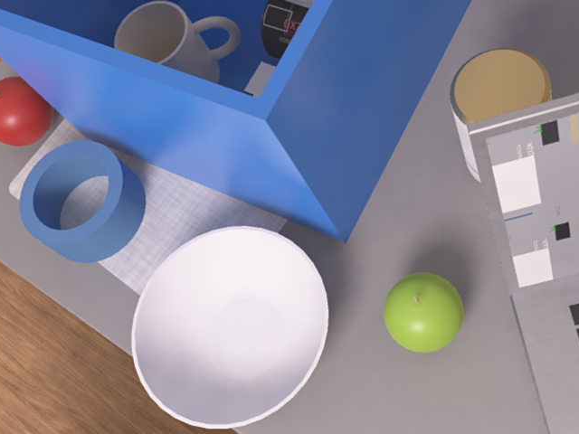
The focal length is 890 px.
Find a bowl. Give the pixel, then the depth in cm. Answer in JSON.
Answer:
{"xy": [230, 327], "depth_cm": 75.8}

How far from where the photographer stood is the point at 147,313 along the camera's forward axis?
74.5 cm

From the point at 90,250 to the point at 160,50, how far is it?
215mm

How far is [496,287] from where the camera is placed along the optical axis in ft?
2.323

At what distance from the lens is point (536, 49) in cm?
78.1

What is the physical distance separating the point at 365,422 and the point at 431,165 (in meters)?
0.228

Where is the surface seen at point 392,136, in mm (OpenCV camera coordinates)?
(89, -70, 766)

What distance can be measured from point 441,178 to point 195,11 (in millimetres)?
323

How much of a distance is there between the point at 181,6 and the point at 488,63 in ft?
1.239

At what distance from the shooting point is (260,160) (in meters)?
0.658

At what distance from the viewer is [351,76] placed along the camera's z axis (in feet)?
2.148

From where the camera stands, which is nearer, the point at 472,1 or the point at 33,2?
the point at 33,2

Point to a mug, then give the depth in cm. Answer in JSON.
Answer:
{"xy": [165, 33], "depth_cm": 86.3}

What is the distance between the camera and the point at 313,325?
2.356ft

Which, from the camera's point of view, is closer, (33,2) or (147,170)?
(33,2)

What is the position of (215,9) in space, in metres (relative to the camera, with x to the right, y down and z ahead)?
(-0.075, -0.211, 0.901)

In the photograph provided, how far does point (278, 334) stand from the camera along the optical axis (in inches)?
29.23

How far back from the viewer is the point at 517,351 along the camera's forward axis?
683 millimetres
